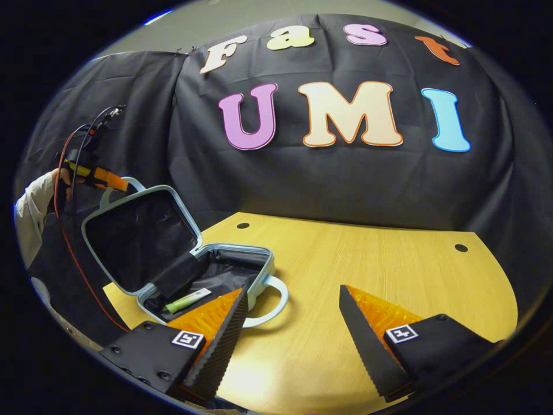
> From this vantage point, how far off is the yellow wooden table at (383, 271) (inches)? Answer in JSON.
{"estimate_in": 15.6}
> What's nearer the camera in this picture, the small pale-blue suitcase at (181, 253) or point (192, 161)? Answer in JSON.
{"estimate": "small pale-blue suitcase at (181, 253)"}
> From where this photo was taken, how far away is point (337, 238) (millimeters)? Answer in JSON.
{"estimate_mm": 584}
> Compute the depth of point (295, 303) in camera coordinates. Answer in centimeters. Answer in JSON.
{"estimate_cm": 34.9}
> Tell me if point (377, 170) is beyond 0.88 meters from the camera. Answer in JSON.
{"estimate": false}
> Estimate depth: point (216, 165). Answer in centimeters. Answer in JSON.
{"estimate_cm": 81.4}
